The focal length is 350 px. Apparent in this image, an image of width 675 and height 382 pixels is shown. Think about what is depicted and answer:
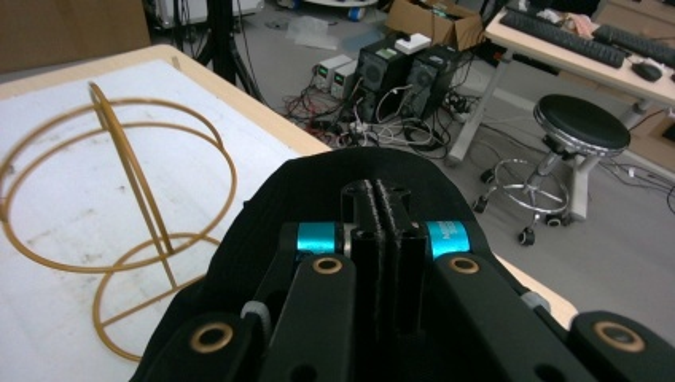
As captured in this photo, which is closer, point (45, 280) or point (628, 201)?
point (45, 280)

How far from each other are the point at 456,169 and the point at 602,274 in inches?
28.72

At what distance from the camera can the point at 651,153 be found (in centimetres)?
206.6

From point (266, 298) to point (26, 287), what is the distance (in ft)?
1.496

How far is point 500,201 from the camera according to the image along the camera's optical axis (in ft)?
5.193

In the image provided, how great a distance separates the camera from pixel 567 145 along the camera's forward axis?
1152 mm

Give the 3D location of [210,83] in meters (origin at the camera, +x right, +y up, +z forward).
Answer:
(-0.265, 0.224, 0.722)

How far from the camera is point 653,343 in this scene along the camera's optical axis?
0.170 feet

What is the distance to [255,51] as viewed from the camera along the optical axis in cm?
221.6

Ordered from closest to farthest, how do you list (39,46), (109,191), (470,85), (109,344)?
(109,344) < (109,191) < (39,46) < (470,85)

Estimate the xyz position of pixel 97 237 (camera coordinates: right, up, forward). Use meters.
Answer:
(-0.301, -0.060, 0.431)

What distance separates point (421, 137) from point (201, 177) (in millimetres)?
1465

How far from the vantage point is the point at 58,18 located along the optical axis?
5.409ft

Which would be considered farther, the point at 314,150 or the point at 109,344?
the point at 314,150

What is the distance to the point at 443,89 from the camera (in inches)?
74.41

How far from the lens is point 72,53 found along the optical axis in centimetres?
177.3

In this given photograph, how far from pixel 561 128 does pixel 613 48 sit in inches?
18.30

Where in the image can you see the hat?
(319, 183)
